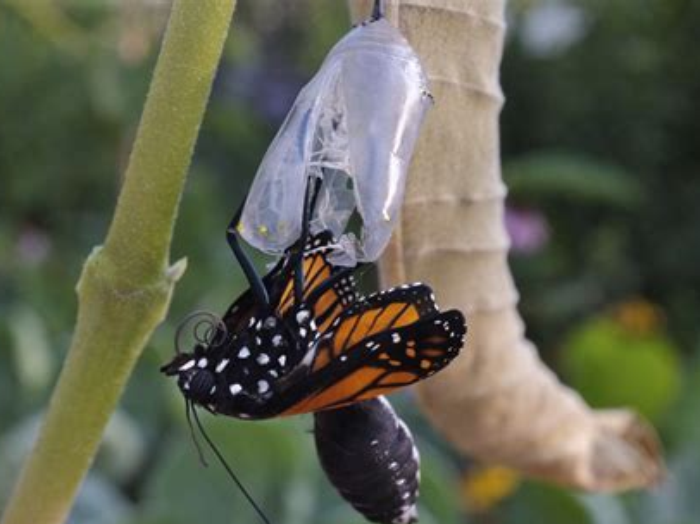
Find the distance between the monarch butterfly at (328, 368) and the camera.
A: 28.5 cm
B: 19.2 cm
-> B
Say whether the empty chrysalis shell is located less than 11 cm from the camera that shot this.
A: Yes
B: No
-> B
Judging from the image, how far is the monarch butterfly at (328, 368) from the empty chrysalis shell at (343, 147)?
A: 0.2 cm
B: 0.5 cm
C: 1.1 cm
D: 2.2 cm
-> D
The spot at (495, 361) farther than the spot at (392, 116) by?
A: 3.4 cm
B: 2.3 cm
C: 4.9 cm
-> A
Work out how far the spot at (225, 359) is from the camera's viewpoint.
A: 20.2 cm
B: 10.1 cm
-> A
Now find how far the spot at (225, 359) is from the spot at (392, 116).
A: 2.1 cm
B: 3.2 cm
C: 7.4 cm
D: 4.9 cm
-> B
